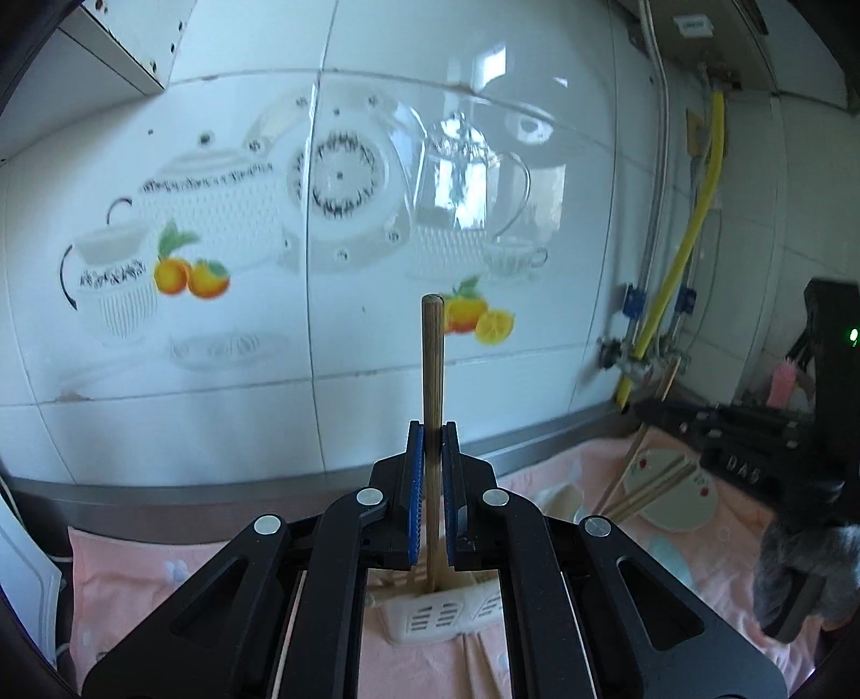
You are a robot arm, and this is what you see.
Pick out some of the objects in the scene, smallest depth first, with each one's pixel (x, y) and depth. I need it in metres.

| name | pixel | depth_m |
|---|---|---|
| white plastic basket | [471, 601] | 0.197 |
| white plate | [692, 504] | 0.367 |
| metal pipe | [673, 333] | 0.432 |

